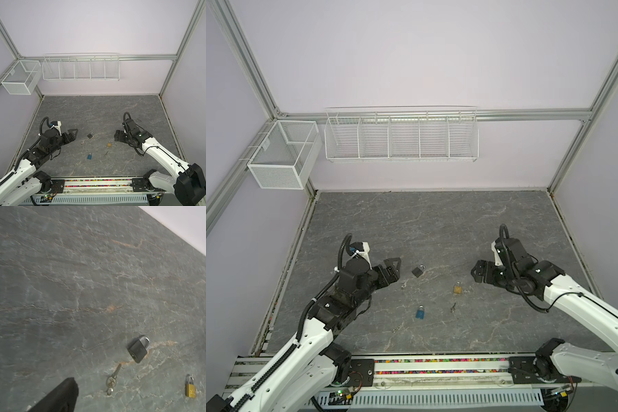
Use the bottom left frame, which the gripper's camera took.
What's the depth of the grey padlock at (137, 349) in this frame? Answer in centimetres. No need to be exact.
27
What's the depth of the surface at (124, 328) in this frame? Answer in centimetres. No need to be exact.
28
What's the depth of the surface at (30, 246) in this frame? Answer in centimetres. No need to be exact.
28
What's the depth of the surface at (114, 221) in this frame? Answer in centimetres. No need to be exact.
38
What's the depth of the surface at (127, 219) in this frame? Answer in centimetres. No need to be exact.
40
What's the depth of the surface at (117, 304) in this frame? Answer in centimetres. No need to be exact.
30
